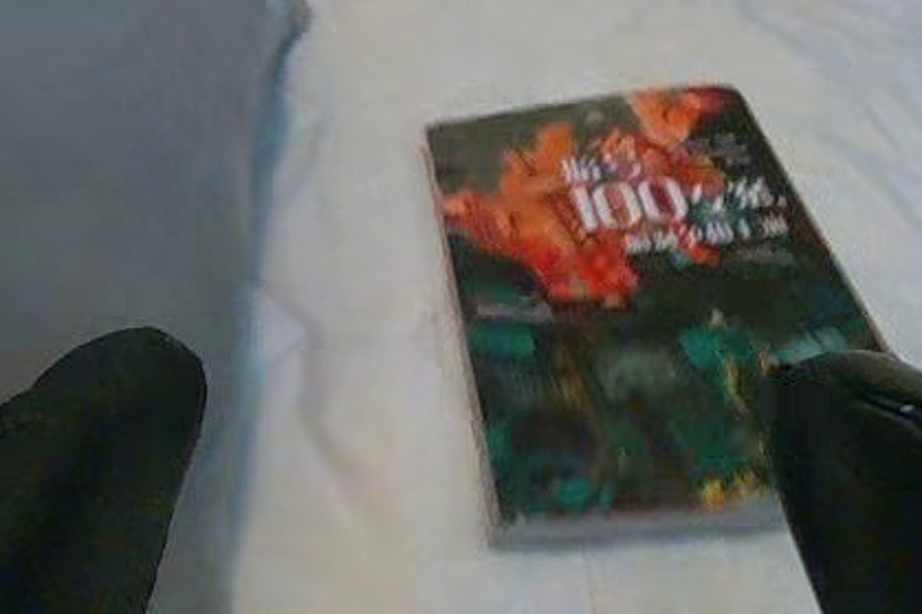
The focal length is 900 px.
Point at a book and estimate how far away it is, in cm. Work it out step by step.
Pixel: (639, 293)
Endpoints: (467, 346), (849, 283)
Size in the image = sqrt((849 - 467)^2 + (346 - 283)^2) = 387 px
True size ≈ 14.1 cm
Depth = focal length * true size / size in the image = 900 * 14.1 / 387 = 32.8 cm
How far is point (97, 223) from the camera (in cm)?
21.4
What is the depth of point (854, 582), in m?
0.082
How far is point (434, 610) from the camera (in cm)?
26.8
